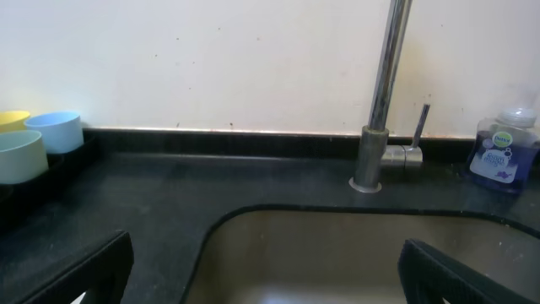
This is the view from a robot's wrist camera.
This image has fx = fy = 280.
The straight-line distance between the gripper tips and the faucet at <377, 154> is 0.328 m.
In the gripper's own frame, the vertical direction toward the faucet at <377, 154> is down.
